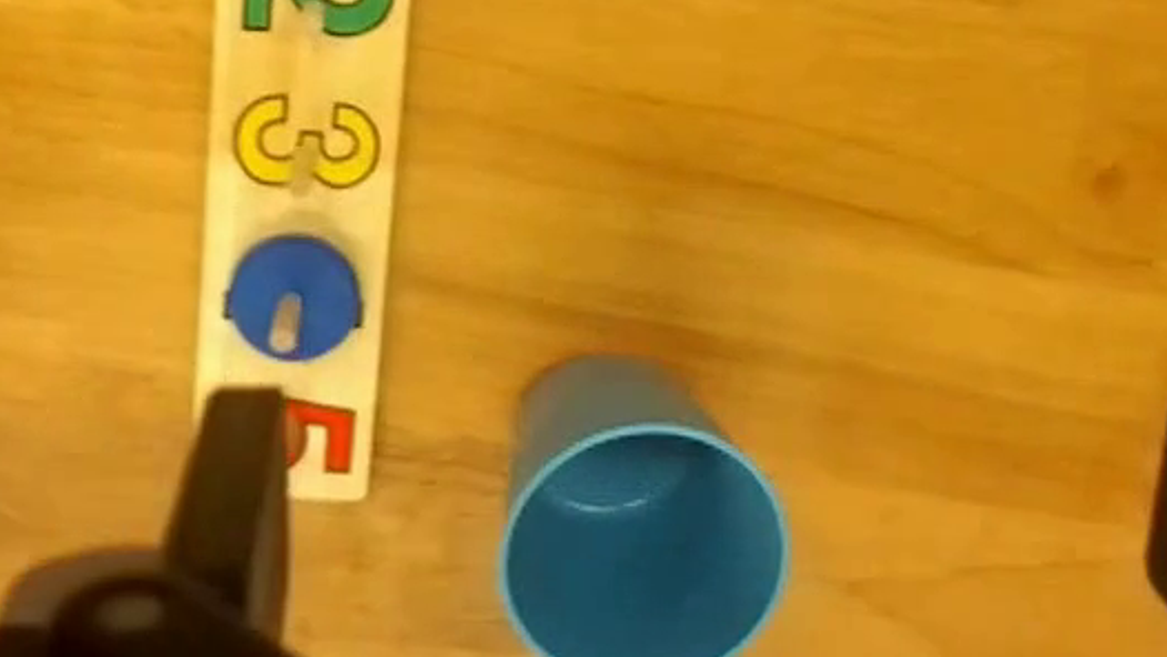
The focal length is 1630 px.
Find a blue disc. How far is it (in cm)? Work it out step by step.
Location: (293, 265)
Edge pixels: (247, 251), (340, 343)
Span in the image = sqrt((340 - 247)^2 + (343 - 251)^2) = 131 px
Actual span: about 3.9 cm
Distance = focal length * actual span / span in the image = 1630 * 3.9 / 131 = 48.5 cm
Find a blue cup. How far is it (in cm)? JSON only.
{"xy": [640, 564], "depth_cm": 49.7}
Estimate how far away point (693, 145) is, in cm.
48.7
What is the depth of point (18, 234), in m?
0.49
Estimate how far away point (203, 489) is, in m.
0.13
